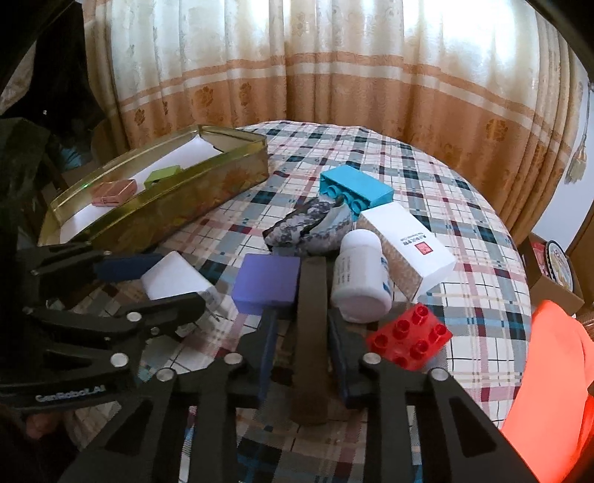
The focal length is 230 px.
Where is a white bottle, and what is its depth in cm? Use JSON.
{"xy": [358, 279], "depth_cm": 11.8}
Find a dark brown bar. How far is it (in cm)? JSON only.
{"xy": [310, 334], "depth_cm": 10.5}
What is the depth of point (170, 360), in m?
0.114
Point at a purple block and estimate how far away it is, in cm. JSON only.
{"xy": [266, 282], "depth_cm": 13.7}
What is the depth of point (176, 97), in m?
0.606
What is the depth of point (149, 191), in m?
0.155
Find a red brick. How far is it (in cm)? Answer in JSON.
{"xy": [408, 338], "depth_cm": 10.4}
